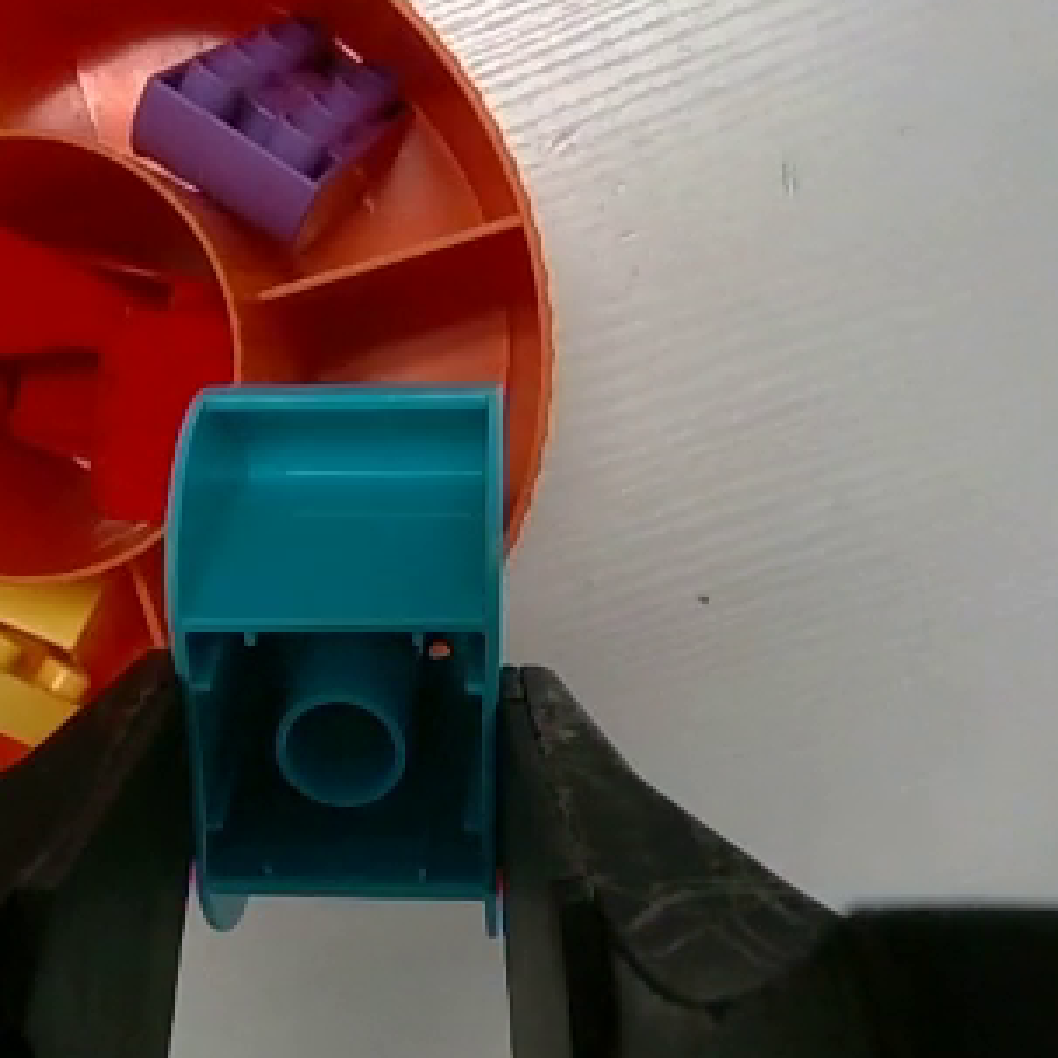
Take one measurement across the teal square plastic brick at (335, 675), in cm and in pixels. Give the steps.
Physical size ≈ 5.2 cm
Endpoints: (335, 385), (335, 895)
Size in the image = 895 − 385 = 510 px
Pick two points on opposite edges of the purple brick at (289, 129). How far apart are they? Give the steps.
Physical size ≈ 3.0 cm
Endpoints: (187, 61), (347, 167)
Size in the image = √((347 − 187)² + (167 − 61)²) = 192 px
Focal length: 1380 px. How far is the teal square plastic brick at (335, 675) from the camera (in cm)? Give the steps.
Distance = focal length × physical size / size in the image = 1380 × 5.2 / 510 = 14.1 cm
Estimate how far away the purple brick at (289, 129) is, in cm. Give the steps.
Distance = focal length × physical size / size in the image = 1380 × 3.0 / 192 = 21.6 cm
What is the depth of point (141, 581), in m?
0.217
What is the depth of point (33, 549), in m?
0.202
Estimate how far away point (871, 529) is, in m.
0.307
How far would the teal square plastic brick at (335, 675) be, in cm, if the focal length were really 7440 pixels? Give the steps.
Distance = focal length × physical size / size in the image = 7440 × 5.2 / 510 = 75.9 cm
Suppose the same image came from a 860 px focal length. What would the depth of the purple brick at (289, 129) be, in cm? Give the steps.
Distance = focal length × physical size / size in the image = 860 × 3.0 / 192 = 13.4 cm
